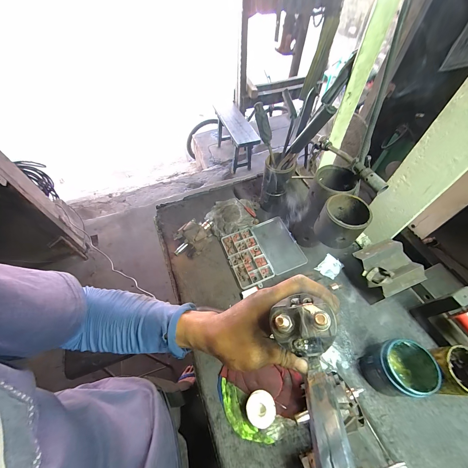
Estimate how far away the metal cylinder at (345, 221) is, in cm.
45.4
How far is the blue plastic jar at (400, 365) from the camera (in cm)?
42.9
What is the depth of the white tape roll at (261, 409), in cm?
42.0
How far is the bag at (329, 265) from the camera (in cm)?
59.7
